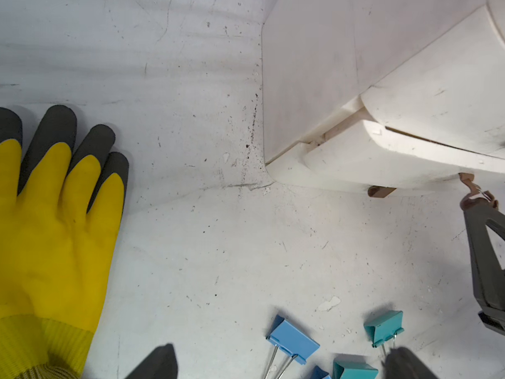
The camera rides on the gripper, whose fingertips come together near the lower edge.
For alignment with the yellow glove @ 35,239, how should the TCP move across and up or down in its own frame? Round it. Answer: 18 centimetres to the left and 2 centimetres down.
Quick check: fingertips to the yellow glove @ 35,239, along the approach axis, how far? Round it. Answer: 10 centimetres.
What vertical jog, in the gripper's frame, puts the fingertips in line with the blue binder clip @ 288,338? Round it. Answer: 15 centimetres down.
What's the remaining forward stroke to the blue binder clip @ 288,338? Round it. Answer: 13 centimetres.
